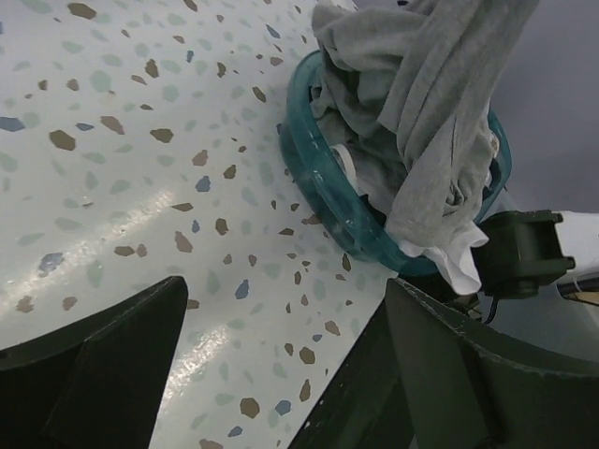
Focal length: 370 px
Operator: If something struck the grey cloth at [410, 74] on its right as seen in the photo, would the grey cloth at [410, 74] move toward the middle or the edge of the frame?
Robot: the middle
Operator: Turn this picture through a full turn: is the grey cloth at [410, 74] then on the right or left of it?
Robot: right
